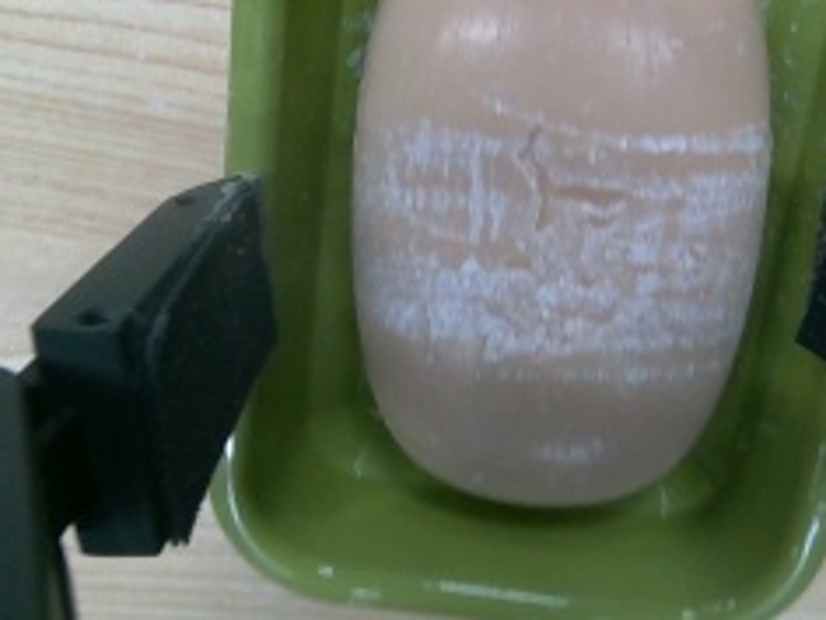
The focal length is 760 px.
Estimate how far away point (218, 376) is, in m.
0.08
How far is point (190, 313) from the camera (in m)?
0.07
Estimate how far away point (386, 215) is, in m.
0.09
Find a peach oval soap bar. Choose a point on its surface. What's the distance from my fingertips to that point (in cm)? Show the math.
Where the fingertips would meet: at (559, 243), depth ≈ 11.2 cm
Peach oval soap bar: at (561, 190), depth ≈ 8.4 cm
Ahead = object depth - fingertip depth = 8.4 - 11.2 = -2.8 cm
Right of the fingertips ≈ -0.2 cm
Down from the fingertips ≈ -0.7 cm
Total distance = sqrt(ahead^2 + right^2 + down^2) = sqrt((-2.8)^2 + (-0.2)^2 + (-0.7)^2) = 2.9 cm
